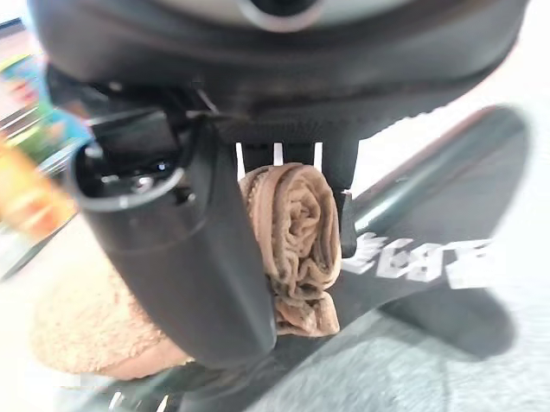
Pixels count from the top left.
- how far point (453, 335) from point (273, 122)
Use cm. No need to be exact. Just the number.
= 15
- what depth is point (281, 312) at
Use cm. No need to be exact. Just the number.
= 10
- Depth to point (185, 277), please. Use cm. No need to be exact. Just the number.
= 7
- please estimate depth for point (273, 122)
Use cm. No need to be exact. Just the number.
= 6
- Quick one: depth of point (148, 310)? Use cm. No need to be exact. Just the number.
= 7
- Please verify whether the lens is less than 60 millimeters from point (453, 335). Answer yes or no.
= no
